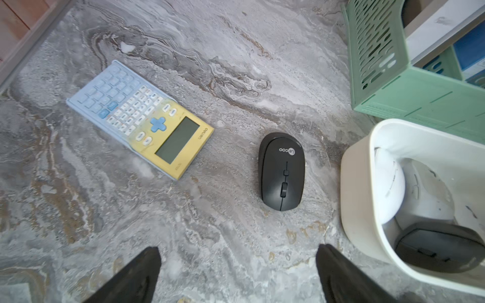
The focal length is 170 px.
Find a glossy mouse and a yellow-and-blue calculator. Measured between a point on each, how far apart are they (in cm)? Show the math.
Glossy mouse: at (282, 156), depth ≈ 20.9 cm
Yellow-and-blue calculator: at (120, 102), depth ≈ 21.1 cm
Difference in the image plane ≈ 20.9 cm
Depth difference = 21.1 - 20.9 = 0.2 cm
Total distance = √(difference in the image plane² + depth difference²) = √(20.9² + 0.2²) = 20.9 cm
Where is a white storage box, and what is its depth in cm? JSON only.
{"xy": [427, 147], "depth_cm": 23.0}
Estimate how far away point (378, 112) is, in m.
0.282
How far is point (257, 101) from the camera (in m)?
0.263
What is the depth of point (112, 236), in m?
0.181
